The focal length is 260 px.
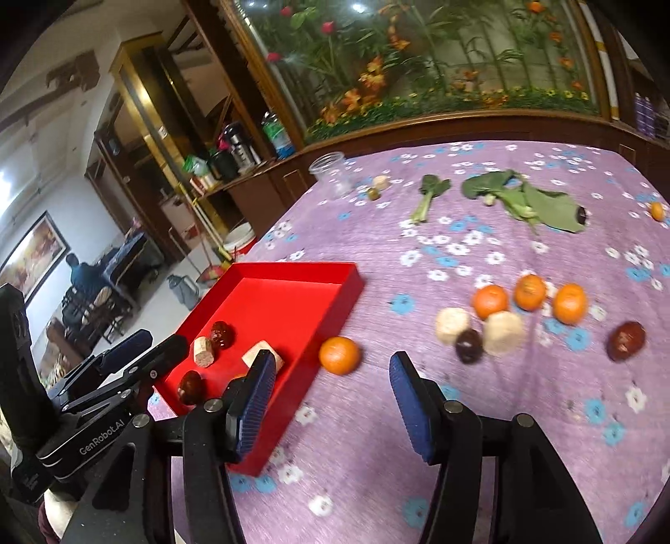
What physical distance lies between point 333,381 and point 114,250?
4815 millimetres

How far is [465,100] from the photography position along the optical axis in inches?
33.97

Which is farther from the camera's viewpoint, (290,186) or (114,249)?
(114,249)

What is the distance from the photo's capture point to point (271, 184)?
1.454 meters

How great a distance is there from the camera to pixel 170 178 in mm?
1869

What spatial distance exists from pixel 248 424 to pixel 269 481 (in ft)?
0.476

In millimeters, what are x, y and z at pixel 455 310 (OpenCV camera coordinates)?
(107, 18, 203)

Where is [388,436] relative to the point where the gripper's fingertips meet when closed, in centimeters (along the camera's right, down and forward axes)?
(4.2, 7.3, 3.6)

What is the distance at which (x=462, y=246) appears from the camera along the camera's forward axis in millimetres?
276

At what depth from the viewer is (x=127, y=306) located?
270.5cm

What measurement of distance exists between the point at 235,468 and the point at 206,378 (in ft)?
0.505

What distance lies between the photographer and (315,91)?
3.734ft

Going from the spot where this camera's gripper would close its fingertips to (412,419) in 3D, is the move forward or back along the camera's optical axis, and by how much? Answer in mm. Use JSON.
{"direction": "back", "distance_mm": 49}

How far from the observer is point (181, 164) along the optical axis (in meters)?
1.680

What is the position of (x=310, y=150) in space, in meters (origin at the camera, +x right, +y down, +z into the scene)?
(-0.121, -0.812, 1.340)

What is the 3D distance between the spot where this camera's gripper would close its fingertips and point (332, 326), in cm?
11.8

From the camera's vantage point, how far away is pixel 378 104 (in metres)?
1.069

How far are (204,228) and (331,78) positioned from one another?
1.708 meters

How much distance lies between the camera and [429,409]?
73 mm

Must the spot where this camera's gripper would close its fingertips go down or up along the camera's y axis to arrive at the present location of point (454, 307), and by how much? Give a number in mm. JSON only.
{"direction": "up", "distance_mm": 21}

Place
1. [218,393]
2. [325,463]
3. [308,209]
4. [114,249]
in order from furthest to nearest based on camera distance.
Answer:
1. [114,249]
2. [308,209]
3. [218,393]
4. [325,463]

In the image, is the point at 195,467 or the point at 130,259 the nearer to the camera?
the point at 195,467

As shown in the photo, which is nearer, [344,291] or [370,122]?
[344,291]

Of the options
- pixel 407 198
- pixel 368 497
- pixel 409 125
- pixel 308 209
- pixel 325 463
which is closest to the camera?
pixel 368 497

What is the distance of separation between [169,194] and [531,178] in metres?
5.198

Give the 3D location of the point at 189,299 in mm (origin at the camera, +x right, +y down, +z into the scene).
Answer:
(-1229, 92, 1989)

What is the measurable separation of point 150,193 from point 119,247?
1.412 meters
